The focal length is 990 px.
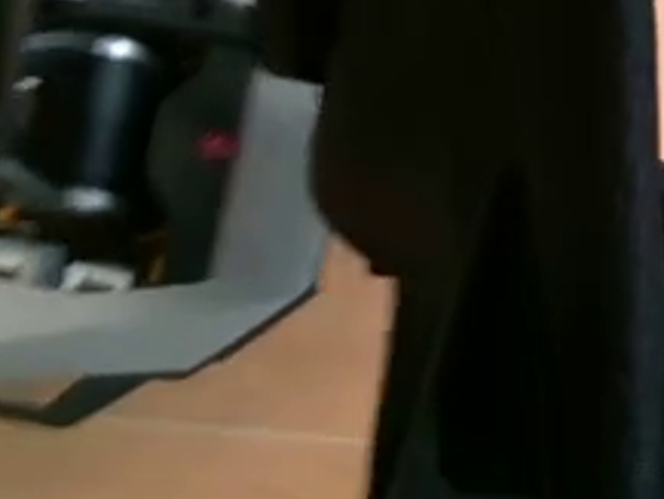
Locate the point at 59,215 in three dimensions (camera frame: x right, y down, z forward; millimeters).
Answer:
(-268, -35, 1059)

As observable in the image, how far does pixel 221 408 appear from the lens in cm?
127.9

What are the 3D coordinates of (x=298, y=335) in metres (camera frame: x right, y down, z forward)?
(-0.037, 0.107, 1.266)

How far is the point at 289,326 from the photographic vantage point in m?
1.265

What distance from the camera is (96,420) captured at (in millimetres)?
1292

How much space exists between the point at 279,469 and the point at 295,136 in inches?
19.50

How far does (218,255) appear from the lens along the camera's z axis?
3.191 feet

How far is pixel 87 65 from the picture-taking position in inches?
39.27

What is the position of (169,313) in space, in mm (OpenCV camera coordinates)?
(-147, 60, 972)

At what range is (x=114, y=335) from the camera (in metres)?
0.977

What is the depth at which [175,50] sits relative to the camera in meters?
0.990

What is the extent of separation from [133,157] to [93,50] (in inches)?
4.27

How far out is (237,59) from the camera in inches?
38.03

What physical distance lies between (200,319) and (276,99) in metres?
0.221

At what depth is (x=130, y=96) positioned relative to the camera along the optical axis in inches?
39.52
